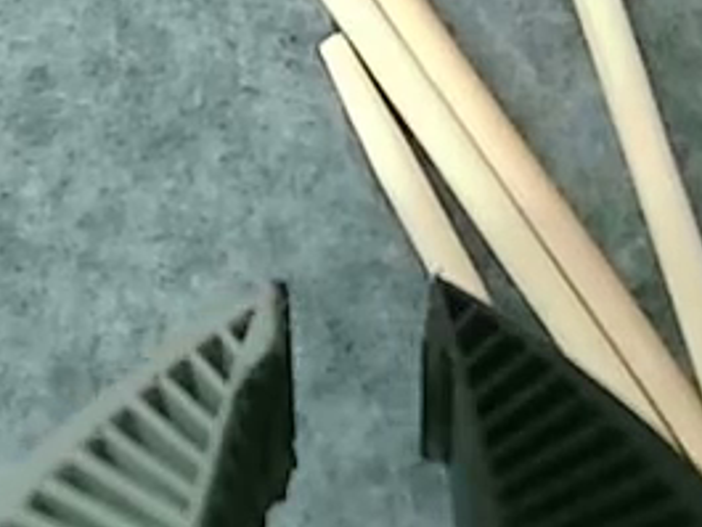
1. How far off is the spot at pixel [438, 239] from the spot at pixel [86, 329]? Answer in inches. A rough figure will do. Leave out the unit.
2
2. How far off is the spot at pixel [237, 380] from the spot at pixel [19, 327]? Answer in inches. A rough figure will do. Leave out the unit.
2
3. How far off is the spot at pixel [695, 276] from the spot at pixel [351, 221]? Answer in inches. A rough figure will do. Leave out the unit.
2
4. Which is nearer to the camera, would you say: the spot at pixel [351, 221] or the spot at pixel [237, 380]?
spot at pixel [237, 380]
5. In this picture, how far from the camera is the spot at pixel [19, 327]? Answer in inches. A rough figure will do. Leave out the unit.
6
